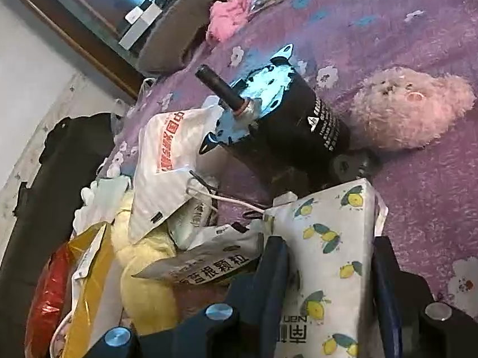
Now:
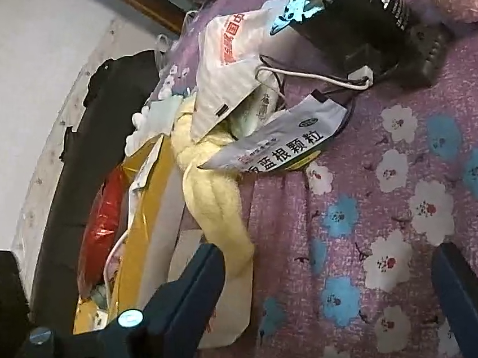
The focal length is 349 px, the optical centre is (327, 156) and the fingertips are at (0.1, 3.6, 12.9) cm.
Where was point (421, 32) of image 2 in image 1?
[346, 161]
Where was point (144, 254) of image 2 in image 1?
[87, 337]
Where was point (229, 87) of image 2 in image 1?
[164, 196]
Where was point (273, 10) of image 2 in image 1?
[213, 110]
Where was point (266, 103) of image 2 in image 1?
[200, 212]
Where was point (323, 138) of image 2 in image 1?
[248, 261]
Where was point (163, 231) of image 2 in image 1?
[106, 318]
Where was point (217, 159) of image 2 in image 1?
[149, 271]
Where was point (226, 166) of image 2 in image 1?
[158, 278]
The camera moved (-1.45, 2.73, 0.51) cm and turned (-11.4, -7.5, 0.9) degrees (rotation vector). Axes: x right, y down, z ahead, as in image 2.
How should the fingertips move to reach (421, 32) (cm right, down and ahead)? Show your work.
Same point in image 1: (346, 161)
Lens distortion: too large to triangulate
Depth ~ 15.0 cm
Right of the camera ~ 4.4 cm
Down from the camera ~ -5.7 cm
From the fingertips = (right, down, depth) - fingertips = (4.4, -5.7, 15.0) - (0.1, 3.6, 12.9) = (4.3, -9.3, 2.1) cm
Between the fingers? no
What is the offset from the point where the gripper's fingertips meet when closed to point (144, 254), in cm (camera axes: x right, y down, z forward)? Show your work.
Same point in image 1: (87, 337)
Lens distortion: too large to triangulate
Depth ~ 24.3 cm
Right of the camera ~ -14.7 cm
Down from the camera ~ 7.8 cm
From the fingertips = (right, down, depth) - fingertips = (-14.7, 7.8, 24.3) - (0.1, 3.6, 12.9) = (-14.8, 4.2, 11.4) cm
Between the fingers? no
